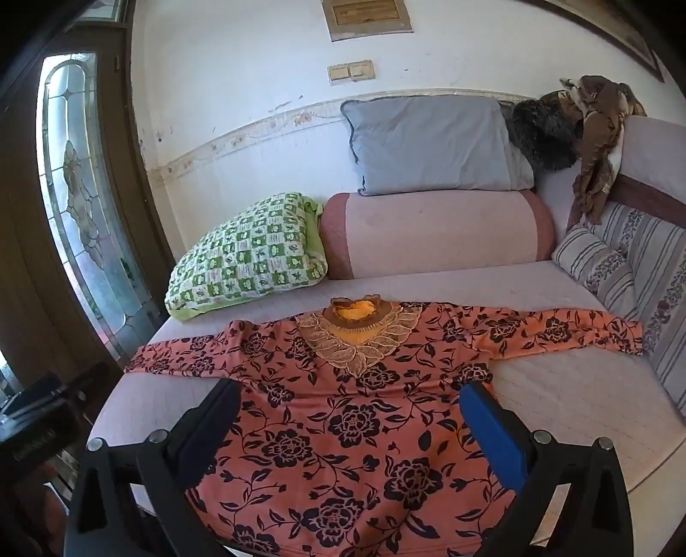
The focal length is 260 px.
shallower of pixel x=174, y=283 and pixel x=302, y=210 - Pixel x=174, y=283.
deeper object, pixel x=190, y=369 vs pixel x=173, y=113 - Pixel x=173, y=113.
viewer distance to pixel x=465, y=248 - 0.72 metres.
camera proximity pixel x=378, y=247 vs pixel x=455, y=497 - Pixel x=455, y=497.
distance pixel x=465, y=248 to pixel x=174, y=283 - 0.88 metres.
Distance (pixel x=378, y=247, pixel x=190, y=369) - 0.60 metres.
